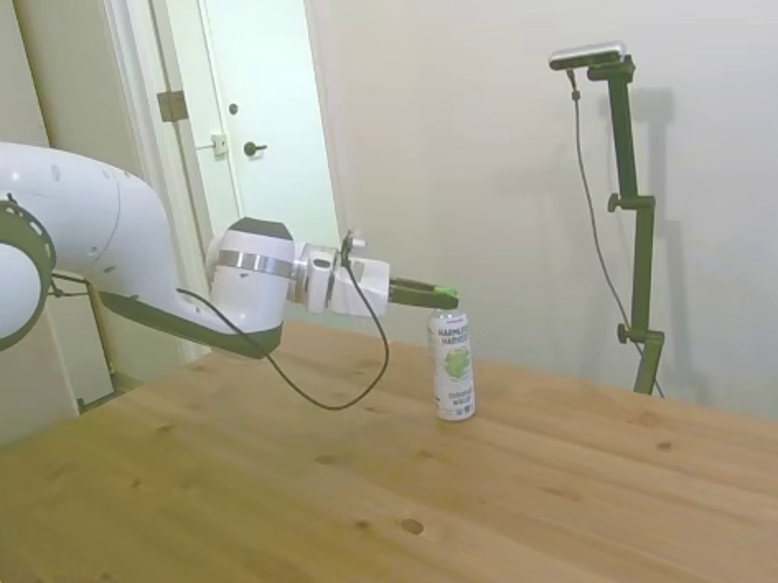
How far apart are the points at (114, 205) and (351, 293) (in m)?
0.324
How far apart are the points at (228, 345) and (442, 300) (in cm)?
30.4
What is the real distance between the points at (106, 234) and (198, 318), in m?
0.164
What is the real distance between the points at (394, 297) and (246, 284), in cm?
21.2
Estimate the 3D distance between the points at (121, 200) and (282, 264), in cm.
24.1
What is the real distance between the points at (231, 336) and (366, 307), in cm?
17.3
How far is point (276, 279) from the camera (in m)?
0.808
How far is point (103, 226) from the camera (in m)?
0.603
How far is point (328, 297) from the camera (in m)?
0.857
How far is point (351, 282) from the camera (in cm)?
83.4
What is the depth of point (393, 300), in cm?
89.6
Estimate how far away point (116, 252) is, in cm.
62.5
